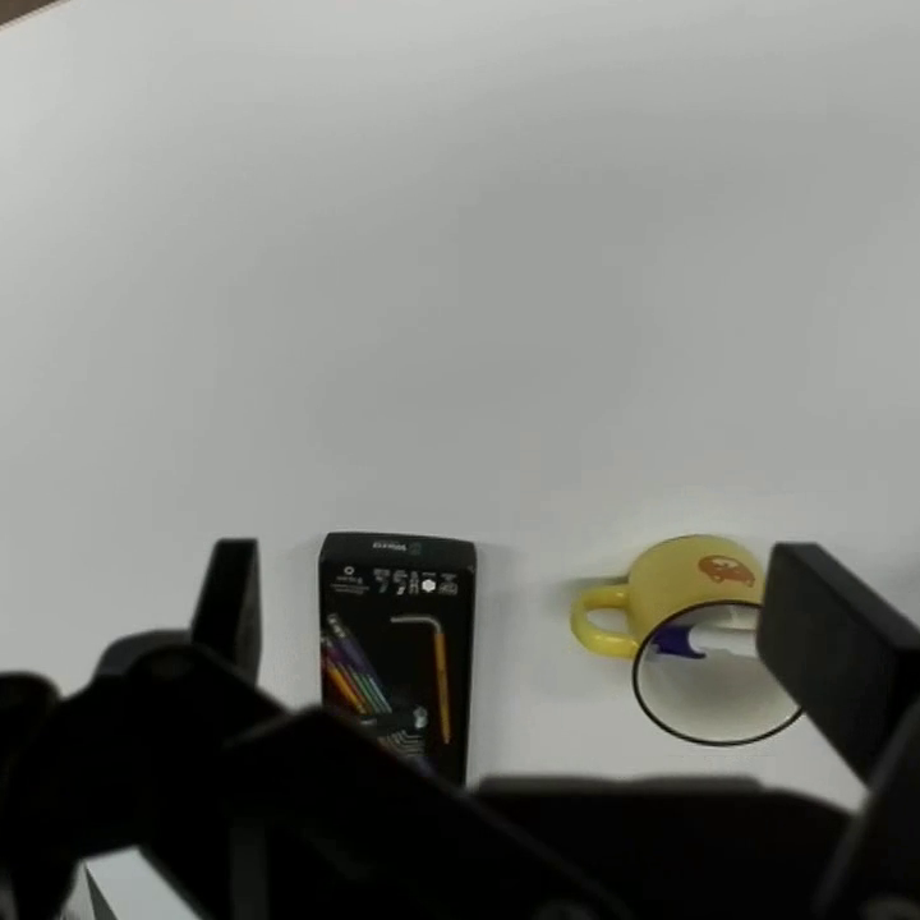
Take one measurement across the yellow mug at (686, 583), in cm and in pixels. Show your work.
Real size: about 11.6 cm
Endpoints: (573, 630), (753, 556)
Apparent size = sqrt((753 - 573)^2 + (630 - 556)^2) = 195 px
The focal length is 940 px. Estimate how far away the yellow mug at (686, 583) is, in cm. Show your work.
Depth = focal length * real size / apparent size = 940 * 11.6 / 195 = 55.9 cm
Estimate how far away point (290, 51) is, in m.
0.490
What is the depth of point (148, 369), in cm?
57.7
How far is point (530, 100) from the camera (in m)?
0.483
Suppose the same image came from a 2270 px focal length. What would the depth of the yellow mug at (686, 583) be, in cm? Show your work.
Depth = focal length * real size / apparent size = 2270 * 11.6 / 195 = 135.0 cm
